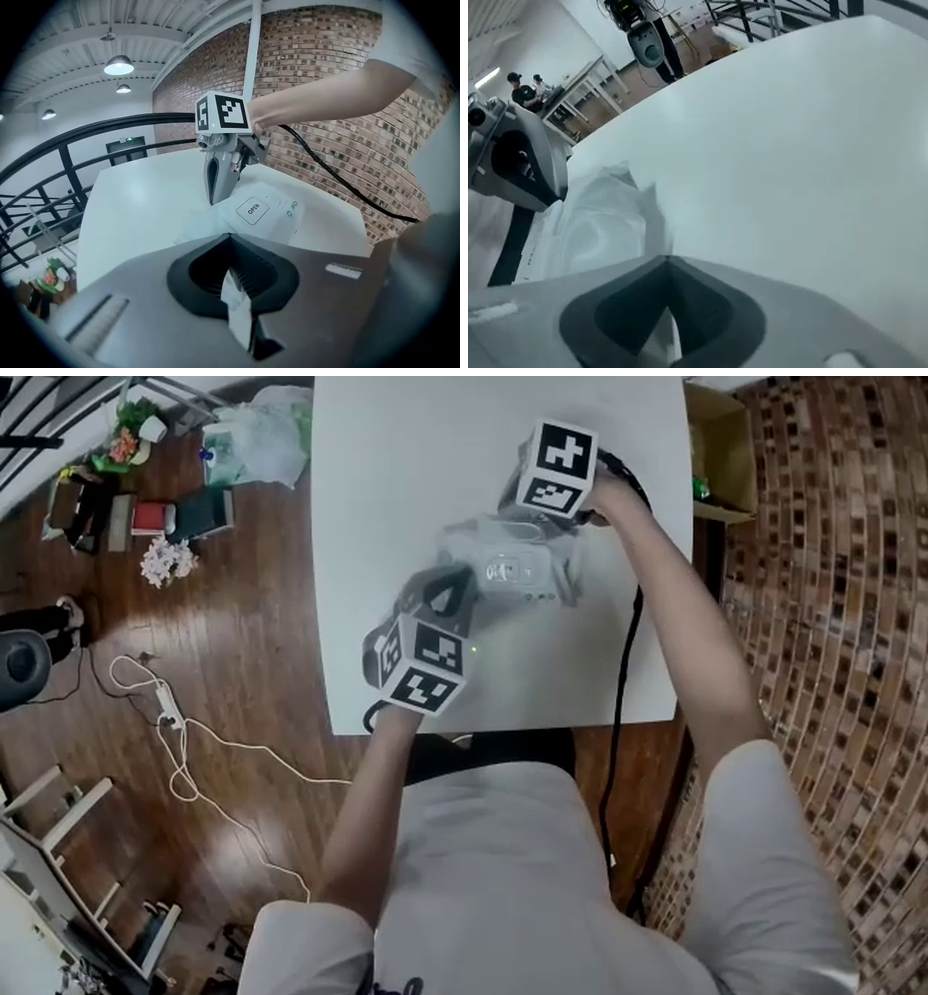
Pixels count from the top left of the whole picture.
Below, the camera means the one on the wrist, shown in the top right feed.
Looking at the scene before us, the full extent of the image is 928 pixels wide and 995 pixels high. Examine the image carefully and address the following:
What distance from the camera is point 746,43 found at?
1.607 meters

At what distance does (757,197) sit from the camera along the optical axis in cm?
12.2

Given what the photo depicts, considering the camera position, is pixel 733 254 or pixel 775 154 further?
pixel 775 154

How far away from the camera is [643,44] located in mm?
1349

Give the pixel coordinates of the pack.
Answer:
(594, 220)

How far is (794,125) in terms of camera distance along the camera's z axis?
136 mm

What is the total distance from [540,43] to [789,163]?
19.112ft

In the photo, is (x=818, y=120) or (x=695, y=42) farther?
(x=695, y=42)

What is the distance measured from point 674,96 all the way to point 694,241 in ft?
0.673

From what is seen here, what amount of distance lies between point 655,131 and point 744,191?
13.8 cm

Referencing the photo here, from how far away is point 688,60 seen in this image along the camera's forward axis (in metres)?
2.399

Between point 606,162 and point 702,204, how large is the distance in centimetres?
16.4

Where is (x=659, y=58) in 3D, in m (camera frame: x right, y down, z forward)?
(-0.367, -1.329, 1.459)

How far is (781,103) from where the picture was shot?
0.151 meters

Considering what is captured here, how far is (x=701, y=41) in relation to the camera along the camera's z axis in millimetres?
2631

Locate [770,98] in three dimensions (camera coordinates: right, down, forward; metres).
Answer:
(0.077, -0.087, 0.159)

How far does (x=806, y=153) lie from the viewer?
0.399 feet

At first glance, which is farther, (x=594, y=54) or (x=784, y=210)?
(x=594, y=54)
